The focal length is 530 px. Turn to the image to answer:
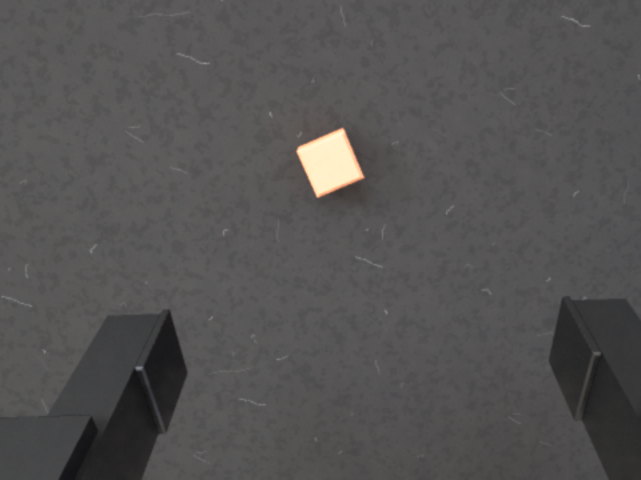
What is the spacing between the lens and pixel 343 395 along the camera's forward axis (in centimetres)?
26.9

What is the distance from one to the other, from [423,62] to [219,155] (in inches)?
3.88

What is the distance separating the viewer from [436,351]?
263 millimetres

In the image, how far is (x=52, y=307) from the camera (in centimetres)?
25.9

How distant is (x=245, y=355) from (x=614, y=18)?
0.23 meters

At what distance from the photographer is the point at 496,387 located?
26.7cm

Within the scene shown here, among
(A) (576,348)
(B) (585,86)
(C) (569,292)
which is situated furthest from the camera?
(C) (569,292)

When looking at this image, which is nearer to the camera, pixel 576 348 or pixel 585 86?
pixel 576 348

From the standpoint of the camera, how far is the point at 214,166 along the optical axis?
24.1 centimetres

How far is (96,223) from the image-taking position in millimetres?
248

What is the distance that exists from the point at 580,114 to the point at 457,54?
63 millimetres

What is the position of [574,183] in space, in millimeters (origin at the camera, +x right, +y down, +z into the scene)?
(119, -27, 240)

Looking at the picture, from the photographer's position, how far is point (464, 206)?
9.58 inches

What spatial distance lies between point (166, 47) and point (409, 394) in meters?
0.20

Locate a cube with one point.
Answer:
(330, 163)

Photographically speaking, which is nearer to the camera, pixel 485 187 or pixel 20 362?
pixel 485 187

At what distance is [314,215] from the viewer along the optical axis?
246mm

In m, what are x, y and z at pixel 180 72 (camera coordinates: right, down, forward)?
(-0.059, -0.071, 0.231)
